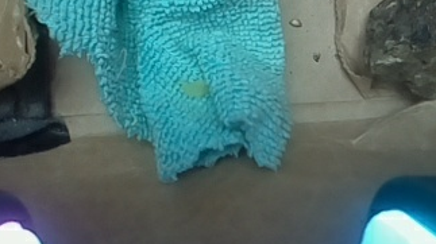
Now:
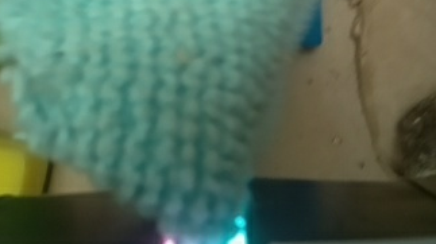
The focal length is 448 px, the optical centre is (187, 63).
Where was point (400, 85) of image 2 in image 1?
out of view
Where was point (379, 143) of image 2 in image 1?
[342, 35]
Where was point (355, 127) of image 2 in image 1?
[319, 11]
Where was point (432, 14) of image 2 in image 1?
out of view
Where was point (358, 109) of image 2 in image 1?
out of view
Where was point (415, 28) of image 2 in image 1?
out of view
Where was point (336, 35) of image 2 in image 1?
out of view
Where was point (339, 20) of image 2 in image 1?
out of view
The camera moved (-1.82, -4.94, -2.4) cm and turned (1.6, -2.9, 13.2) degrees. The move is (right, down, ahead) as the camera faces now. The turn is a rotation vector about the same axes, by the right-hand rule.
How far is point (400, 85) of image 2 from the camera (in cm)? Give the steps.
In image 1: out of view, so can't triangulate
Depth ≈ 17.2 cm
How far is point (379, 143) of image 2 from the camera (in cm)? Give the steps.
In image 1: (342, 35)
Lens distortion: small
With the camera's turn undone = (342, 35) rotated by (-1.6, 2.9, -13.2) degrees = (358, 9)
Parallax in y = 9 − 143 = -134 px
Pixels from centre = 9 − 63 = -54 px
Depth = (focal length × move down − pixels from centre × move ahead) / parallax = (448 × (-4.94) − (-54) × (-2.4)) / (-134) = (-2213.12 − 129.6) / (-134) = -2342.72 / (-134) = 17.5 cm
